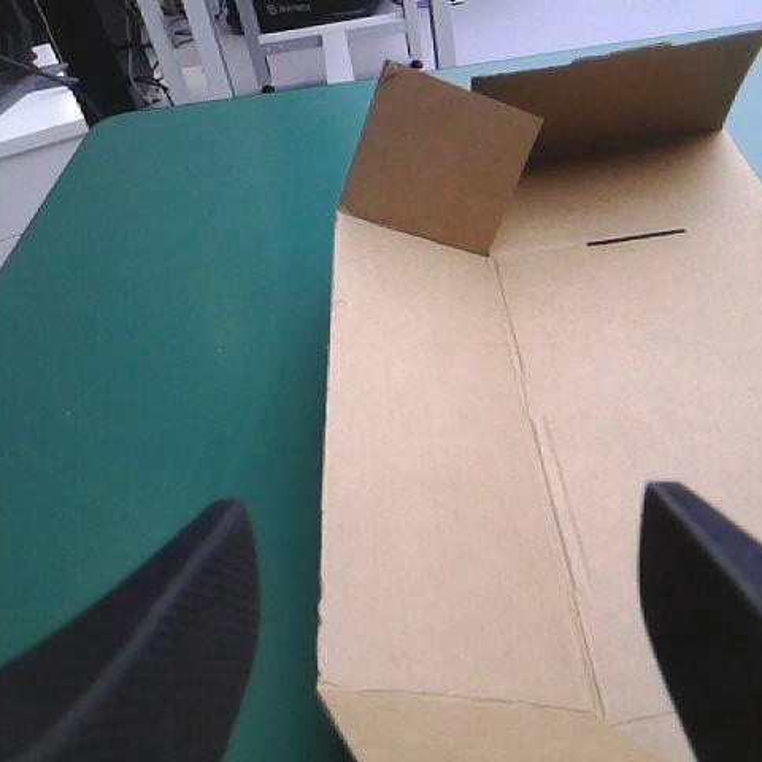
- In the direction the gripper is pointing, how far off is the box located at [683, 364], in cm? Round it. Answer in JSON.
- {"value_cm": 25}
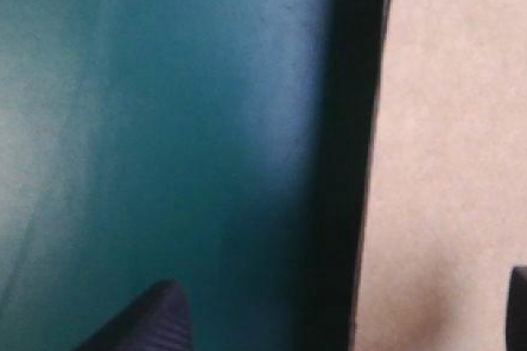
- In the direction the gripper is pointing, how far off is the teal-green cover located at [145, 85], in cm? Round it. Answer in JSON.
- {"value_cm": 5}
